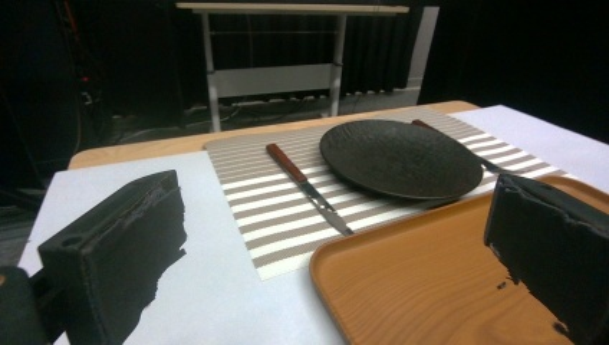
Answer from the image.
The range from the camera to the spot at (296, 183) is 38.2cm.
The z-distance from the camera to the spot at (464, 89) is 146.3cm.
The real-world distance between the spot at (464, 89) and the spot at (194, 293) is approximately 155.8cm.
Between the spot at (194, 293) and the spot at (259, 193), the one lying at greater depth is the spot at (259, 193).
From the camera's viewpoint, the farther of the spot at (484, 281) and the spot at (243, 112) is the spot at (243, 112).
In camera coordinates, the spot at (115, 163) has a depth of 40.5cm.
